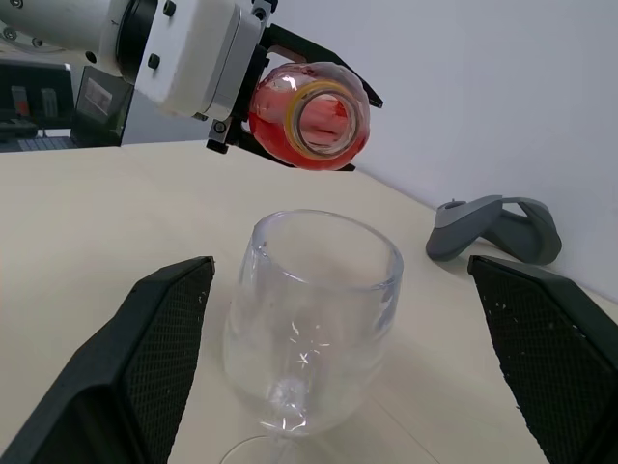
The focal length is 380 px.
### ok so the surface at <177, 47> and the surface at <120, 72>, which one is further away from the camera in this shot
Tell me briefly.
My answer is the surface at <120, 72>.

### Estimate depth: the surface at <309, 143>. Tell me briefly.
Roughly 16.8 centimeters from the viewpoint.

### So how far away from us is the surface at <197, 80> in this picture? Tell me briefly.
About 16.2 centimeters from the camera.

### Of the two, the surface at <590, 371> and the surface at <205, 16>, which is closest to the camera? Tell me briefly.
That's the surface at <590, 371>.

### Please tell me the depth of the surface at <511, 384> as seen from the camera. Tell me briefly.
Roughly 8.3 centimeters.

